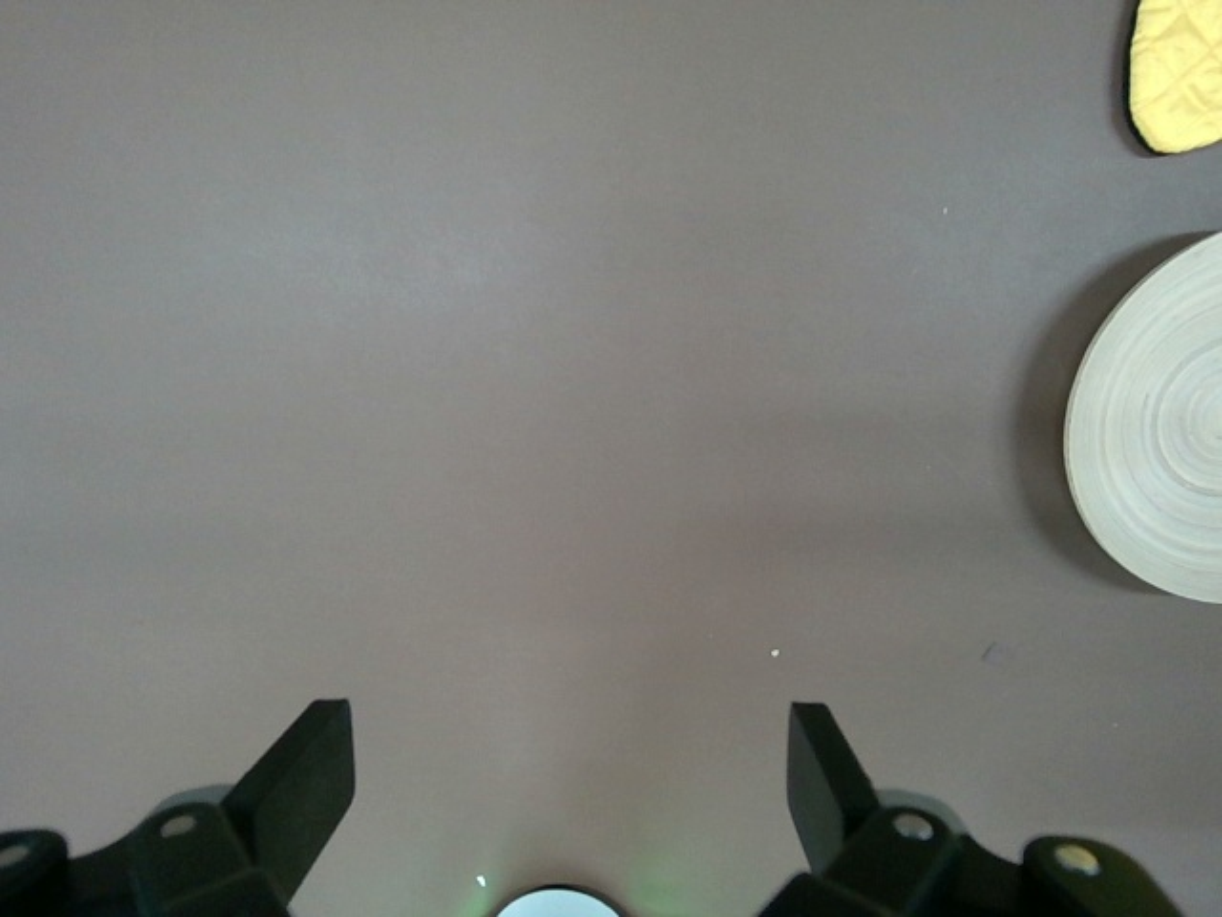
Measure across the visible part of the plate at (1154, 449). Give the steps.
Real size ≈ 24.2 cm
Edge pixels: (1141, 281), (1141, 577)
Apparent size = 577 - 281 = 296 px
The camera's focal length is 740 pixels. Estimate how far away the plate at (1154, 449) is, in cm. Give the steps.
Distance from the camera = focal length × real size / apparent size = 740 × 24.2 / 296 = 60.5 cm
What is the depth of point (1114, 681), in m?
0.653
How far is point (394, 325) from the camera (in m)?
0.610
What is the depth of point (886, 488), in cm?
62.6
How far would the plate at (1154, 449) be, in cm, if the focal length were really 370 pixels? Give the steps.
Distance from the camera = focal length × real size / apparent size = 370 × 24.2 / 296 = 30.2 cm
